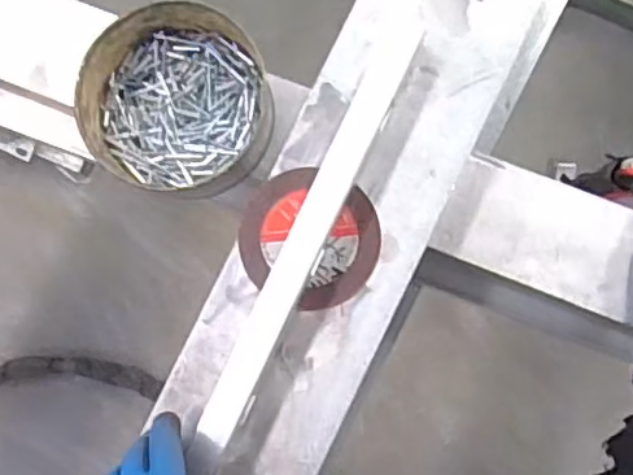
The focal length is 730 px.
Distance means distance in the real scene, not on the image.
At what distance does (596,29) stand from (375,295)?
991 millimetres

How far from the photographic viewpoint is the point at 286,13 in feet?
4.746

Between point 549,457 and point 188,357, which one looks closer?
point 188,357

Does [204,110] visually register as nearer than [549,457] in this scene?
Yes

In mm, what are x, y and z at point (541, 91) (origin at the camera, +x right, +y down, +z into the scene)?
(432, -280, 1400)

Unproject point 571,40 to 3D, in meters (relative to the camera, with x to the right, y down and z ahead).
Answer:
(0.484, -0.373, 1.386)

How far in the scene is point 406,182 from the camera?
0.634 meters

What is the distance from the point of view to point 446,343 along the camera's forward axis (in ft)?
4.224

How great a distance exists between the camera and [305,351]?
0.623 metres

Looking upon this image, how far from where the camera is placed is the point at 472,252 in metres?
0.673

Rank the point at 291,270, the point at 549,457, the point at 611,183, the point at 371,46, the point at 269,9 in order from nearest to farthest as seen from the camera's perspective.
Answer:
the point at 291,270, the point at 371,46, the point at 611,183, the point at 549,457, the point at 269,9

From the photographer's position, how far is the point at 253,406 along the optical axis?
0.623 metres

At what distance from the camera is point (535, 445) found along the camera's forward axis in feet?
4.137

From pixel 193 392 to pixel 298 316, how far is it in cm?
11.1

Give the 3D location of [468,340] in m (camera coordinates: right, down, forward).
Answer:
(0.269, 0.182, 1.287)

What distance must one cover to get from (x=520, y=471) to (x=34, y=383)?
87.1 cm

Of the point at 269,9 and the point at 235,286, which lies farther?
the point at 269,9

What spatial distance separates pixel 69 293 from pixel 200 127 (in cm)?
77.9

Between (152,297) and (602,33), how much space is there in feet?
3.211

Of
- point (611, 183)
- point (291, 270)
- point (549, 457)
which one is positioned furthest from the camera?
point (549, 457)

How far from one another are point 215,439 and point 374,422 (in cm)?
72.9

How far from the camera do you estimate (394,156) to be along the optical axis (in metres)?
0.640

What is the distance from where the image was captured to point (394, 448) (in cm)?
126.8
